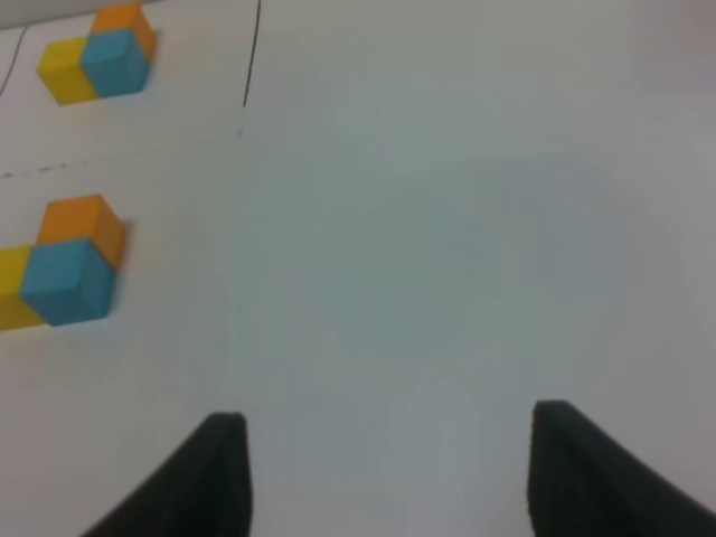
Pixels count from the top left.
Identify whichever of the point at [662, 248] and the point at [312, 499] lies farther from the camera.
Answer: point at [662, 248]
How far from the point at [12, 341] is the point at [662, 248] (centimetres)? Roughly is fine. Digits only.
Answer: 42
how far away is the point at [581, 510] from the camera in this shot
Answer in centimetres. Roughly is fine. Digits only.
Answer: 11
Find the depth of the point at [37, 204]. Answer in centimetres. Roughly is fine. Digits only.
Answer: 53
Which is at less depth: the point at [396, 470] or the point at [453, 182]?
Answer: point at [396, 470]
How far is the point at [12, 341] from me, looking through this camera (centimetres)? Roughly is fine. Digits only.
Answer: 45
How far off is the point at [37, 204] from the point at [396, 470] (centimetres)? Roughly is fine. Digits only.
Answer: 36
